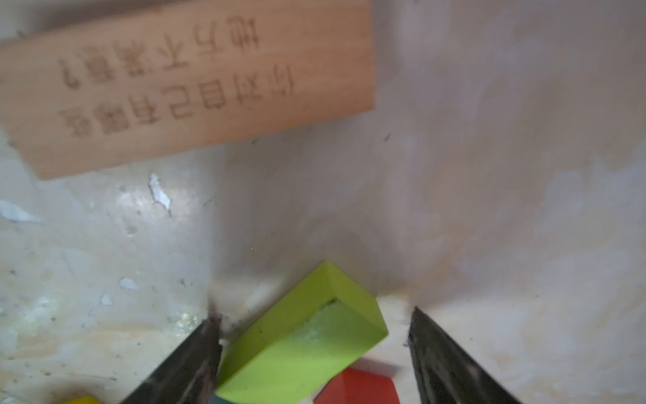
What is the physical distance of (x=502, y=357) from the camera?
0.130m

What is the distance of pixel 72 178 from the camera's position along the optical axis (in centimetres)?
6.6

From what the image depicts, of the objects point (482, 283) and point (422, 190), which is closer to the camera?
point (422, 190)

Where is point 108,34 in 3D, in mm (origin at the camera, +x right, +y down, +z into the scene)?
(-40, -29, 43)

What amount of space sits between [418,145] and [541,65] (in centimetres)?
3.8

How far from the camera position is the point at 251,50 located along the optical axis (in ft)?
0.154

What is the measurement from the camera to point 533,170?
0.084 meters

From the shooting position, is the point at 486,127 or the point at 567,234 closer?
the point at 486,127

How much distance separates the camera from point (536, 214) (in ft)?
0.302

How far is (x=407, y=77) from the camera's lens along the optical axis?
6.6 centimetres

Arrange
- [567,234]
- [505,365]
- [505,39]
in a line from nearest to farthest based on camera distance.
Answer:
[505,39] < [567,234] < [505,365]

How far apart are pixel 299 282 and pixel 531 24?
100mm

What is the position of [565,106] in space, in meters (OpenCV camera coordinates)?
(0.074, -0.027, 0.075)

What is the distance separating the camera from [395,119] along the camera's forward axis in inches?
2.77

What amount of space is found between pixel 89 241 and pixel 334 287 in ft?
0.257

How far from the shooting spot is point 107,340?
93 millimetres

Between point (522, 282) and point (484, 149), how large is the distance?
65 millimetres

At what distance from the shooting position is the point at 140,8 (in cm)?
5.3

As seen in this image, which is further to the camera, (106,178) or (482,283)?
(482,283)

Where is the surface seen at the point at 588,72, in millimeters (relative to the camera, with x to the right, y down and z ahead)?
(77, -35, 71)

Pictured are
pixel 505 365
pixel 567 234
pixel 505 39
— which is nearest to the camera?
pixel 505 39

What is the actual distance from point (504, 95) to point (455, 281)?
0.217 feet

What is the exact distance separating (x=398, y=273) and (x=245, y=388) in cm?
6.9
